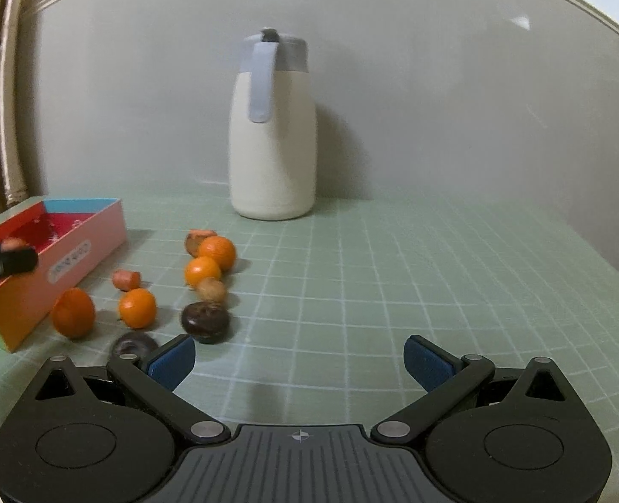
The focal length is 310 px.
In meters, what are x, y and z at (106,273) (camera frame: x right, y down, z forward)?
(-0.224, 0.023, 0.299)

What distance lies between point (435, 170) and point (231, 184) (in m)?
0.362

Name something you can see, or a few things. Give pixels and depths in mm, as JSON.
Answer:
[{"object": "grey lid", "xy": [292, 55], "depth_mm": 360}, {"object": "green gridded mat", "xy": [429, 286], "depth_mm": 306}, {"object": "box", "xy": [88, 248], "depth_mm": 290}, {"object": "small brown fruit", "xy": [212, 290], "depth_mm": 249}]

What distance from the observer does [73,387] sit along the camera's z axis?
5.8cm

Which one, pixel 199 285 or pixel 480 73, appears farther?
pixel 480 73

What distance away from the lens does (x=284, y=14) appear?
0.443m

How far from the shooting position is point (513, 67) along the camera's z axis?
0.436 m

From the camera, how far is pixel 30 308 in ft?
0.651

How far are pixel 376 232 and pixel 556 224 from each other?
47.5cm

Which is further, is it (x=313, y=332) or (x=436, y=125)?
(x=436, y=125)

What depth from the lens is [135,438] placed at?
4.7 centimetres

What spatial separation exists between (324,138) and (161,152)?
323 mm

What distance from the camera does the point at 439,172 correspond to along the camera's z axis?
1.778 feet

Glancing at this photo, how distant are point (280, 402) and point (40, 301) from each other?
0.781ft

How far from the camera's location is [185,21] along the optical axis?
0.451 m

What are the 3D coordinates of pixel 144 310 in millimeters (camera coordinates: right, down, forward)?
(-128, 45, 221)

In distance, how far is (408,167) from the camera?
1.785ft

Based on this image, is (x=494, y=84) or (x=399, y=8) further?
(x=494, y=84)
